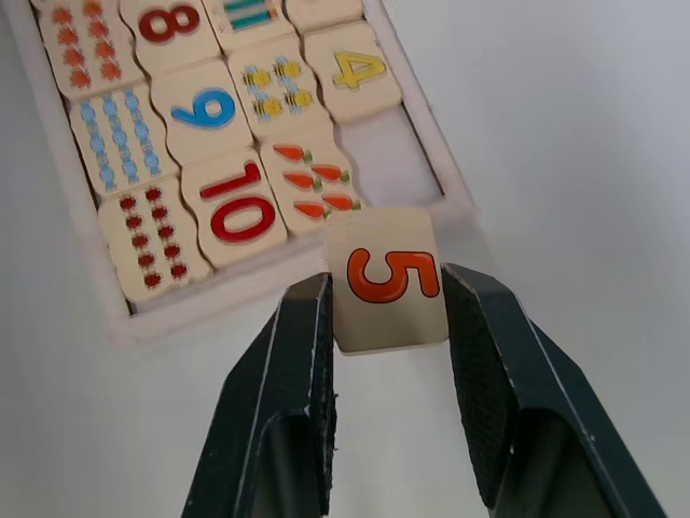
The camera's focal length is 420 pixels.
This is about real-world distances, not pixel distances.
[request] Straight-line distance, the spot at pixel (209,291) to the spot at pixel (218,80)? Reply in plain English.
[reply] That's roughly 7 cm.
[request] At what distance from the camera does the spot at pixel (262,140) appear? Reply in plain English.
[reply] 15 cm from the camera.
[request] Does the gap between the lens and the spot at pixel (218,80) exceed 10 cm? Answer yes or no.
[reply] Yes.
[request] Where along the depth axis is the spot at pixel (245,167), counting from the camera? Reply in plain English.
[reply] The spot at pixel (245,167) sits about 14 cm away.
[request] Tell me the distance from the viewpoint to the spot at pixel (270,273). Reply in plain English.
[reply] Looks like 14 cm.
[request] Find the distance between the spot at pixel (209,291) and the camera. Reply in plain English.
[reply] Around 14 cm.
